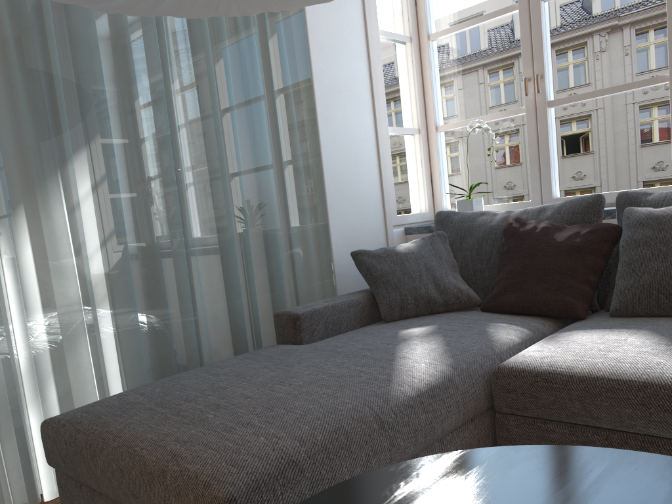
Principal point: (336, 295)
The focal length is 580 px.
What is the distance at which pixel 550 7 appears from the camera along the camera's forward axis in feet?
181

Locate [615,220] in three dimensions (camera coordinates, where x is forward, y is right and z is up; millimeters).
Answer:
(2601, 1251, 338)

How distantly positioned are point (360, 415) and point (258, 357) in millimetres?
750

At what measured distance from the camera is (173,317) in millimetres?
2305

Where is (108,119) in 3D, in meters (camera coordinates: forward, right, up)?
(2.11, -0.83, 0.64)

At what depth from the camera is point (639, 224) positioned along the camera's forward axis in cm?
213

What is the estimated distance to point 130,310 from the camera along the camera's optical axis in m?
2.17

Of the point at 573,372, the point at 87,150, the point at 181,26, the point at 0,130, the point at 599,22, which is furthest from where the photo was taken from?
the point at 599,22

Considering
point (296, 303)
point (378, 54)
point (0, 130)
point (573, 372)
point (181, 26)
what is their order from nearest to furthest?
point (573, 372), point (0, 130), point (181, 26), point (296, 303), point (378, 54)

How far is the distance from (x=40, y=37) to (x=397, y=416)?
1695mm

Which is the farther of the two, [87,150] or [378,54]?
[378,54]

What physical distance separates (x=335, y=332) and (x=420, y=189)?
1995 centimetres

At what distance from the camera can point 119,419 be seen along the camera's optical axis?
1.60m

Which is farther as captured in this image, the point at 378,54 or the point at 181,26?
the point at 378,54

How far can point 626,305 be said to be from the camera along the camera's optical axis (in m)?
2.07

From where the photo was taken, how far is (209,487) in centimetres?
116

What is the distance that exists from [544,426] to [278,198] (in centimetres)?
157

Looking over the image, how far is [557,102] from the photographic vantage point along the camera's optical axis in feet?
9.85

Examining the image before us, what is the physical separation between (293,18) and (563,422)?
7.14 feet

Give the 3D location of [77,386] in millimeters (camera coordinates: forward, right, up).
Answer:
(2032, -907, -319)

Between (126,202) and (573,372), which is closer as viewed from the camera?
(573,372)

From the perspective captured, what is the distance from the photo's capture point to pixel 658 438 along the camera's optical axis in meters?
1.50

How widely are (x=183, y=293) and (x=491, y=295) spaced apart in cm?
127
